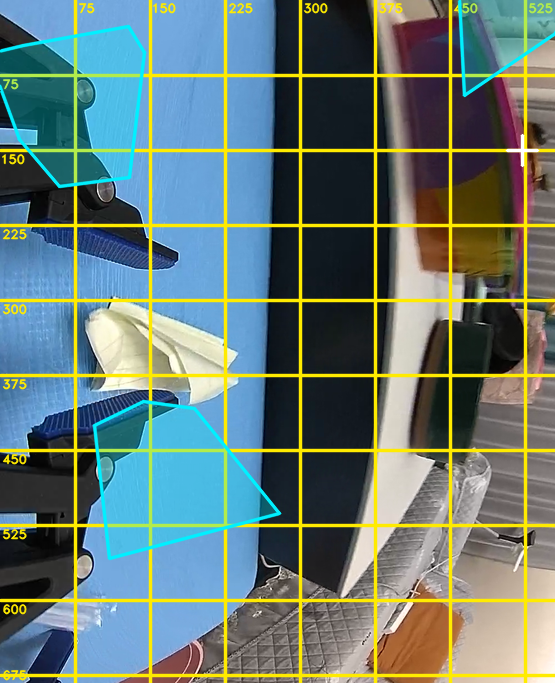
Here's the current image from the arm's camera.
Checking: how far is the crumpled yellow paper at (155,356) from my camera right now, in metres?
0.149 m.
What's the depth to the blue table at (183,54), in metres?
0.156 m.
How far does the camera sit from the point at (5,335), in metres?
0.116 m.
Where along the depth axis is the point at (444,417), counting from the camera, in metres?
0.263 m.
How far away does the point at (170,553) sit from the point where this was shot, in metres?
0.208 m.
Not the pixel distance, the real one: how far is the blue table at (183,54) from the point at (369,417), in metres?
0.271 m.
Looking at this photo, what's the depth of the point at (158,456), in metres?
0.193 m.
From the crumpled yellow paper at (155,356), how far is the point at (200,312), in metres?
0.062 m.
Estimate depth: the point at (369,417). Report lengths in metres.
0.216 m.
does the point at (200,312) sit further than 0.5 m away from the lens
No.
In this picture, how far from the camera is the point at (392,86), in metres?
0.181 m.
